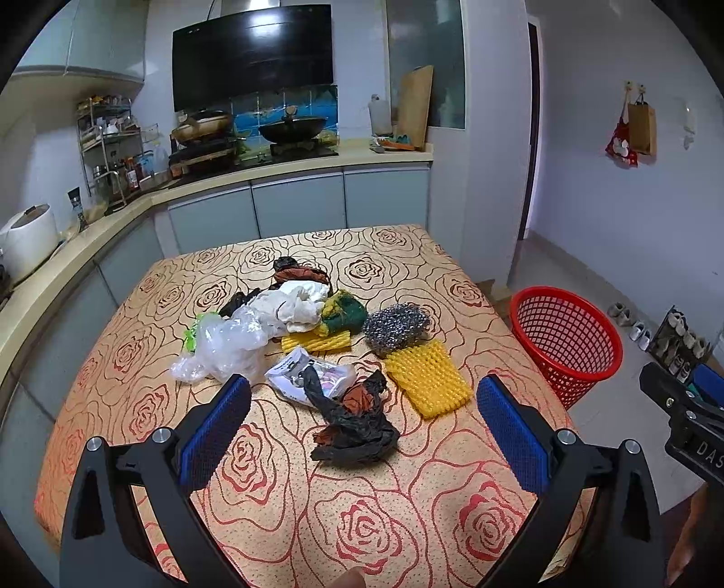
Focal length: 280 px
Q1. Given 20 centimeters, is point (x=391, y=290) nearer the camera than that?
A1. no

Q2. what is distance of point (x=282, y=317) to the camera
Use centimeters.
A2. 28.8

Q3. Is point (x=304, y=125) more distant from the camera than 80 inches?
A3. no

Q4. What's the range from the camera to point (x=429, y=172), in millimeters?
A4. 1093

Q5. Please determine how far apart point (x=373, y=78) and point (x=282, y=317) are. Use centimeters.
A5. 159.3

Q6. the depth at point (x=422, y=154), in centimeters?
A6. 104.1

